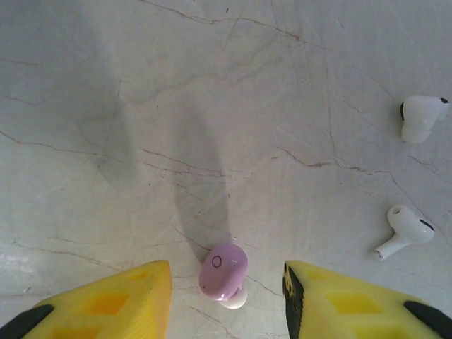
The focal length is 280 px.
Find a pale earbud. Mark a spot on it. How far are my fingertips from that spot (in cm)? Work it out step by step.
Where the fingertips would meet: at (227, 275), depth ≈ 9.3 cm
Pale earbud: at (412, 229), depth ≈ 13.7 cm
Forward = object depth - fingertip depth = 13.7 - 9.3 = 4.4 cm
Right of the fingertips ≈ 9.3 cm
Down from the fingertips ≈ -0.5 cm
Straight-line distance = √(forward² + right² + down²) = √(4.4² + 9.3² + (-0.5)²) = 10.3 cm
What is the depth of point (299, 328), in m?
0.075
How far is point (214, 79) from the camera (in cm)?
10.1
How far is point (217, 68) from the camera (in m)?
0.101
